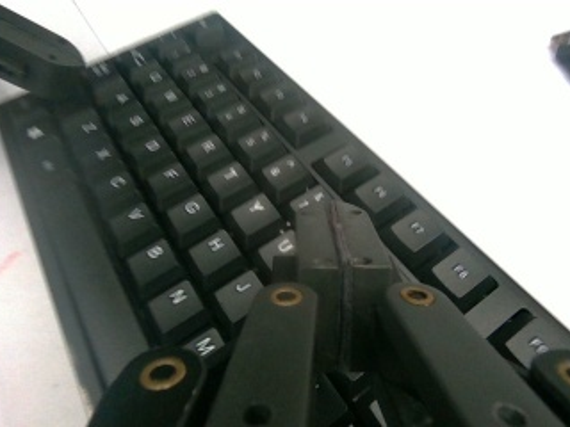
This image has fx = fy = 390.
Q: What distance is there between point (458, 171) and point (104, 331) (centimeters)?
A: roughly 15.2 cm
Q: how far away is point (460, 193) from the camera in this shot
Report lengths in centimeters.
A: roughly 16.2 cm
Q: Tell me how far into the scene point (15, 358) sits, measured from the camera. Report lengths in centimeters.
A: roughly 13.4 cm
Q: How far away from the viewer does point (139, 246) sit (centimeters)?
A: roughly 13.7 cm
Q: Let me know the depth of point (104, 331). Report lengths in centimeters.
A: roughly 12.0 cm
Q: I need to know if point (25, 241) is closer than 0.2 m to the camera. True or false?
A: true
